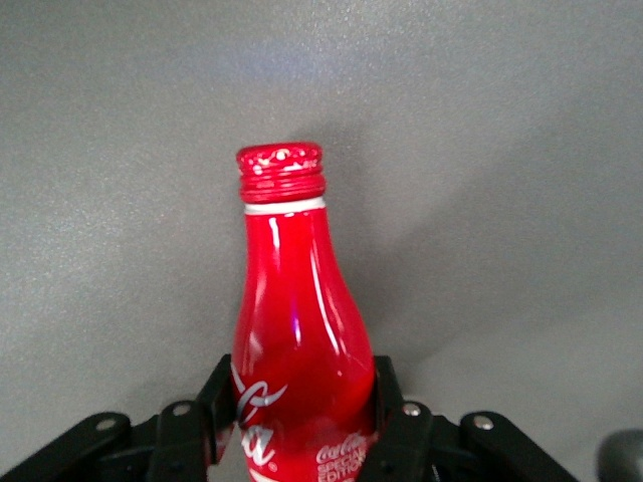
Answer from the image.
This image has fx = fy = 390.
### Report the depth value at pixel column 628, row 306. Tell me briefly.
Looks like 171 mm.

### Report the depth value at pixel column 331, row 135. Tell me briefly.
Looks like 150 mm.

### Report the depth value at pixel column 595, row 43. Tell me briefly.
Looks like 149 mm.

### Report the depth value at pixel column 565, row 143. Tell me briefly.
Looks like 156 mm.

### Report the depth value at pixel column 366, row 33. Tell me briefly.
Looks like 144 mm.

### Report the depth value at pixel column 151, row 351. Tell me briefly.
Looks like 162 mm.

